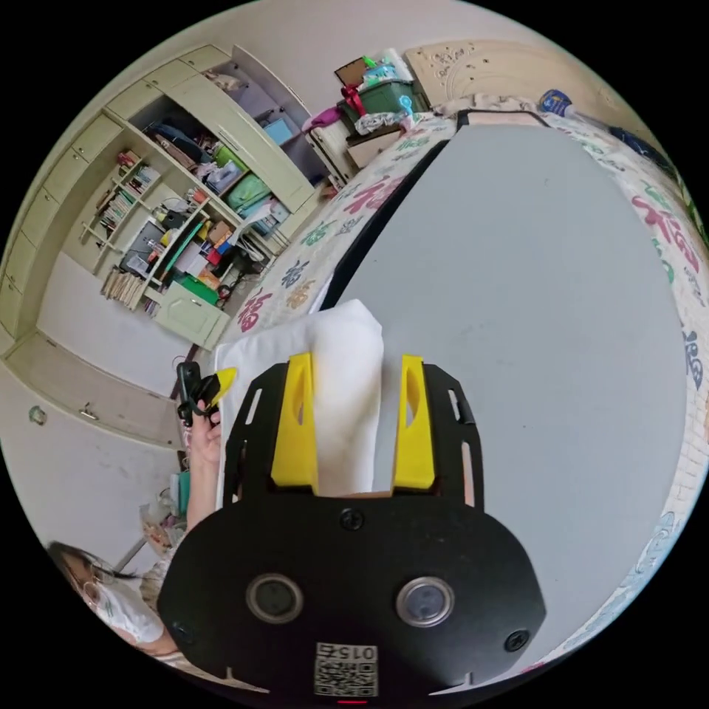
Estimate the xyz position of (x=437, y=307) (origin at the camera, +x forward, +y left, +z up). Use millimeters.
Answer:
(313, -134, 81)

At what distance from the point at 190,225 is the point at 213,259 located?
60.6 centimetres

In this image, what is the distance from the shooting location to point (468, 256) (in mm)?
317

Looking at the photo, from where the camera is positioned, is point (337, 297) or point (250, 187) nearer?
point (337, 297)

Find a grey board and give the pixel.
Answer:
(532, 295)

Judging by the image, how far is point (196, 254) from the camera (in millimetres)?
2142

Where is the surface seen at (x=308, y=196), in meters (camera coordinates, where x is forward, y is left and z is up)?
(2.518, 0.689, 2.405)

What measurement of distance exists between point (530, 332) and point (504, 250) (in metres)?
0.172

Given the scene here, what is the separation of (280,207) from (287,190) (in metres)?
0.279

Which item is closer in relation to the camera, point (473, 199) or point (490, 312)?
point (490, 312)

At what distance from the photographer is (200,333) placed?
2.298m

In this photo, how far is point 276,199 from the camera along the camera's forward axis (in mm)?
2293

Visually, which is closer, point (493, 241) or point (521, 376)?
point (521, 376)

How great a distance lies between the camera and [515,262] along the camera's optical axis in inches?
10.40

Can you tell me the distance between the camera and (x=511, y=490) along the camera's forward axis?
15.5 cm

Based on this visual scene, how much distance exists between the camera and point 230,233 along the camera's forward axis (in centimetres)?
209.8

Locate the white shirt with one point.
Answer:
[341, 347]

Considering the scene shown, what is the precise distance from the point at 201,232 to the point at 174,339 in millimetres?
1670

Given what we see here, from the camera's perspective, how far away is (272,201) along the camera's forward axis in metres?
2.270
